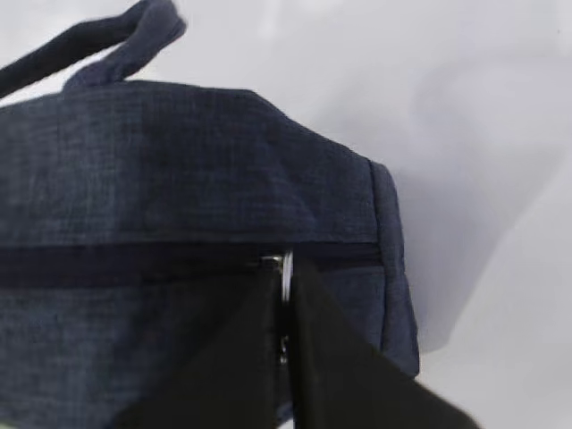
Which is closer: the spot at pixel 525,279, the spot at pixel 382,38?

the spot at pixel 525,279

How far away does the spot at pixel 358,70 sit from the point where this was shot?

around 0.305 m

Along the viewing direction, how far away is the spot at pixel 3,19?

around 0.479 m

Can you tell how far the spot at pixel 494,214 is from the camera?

around 0.259 m

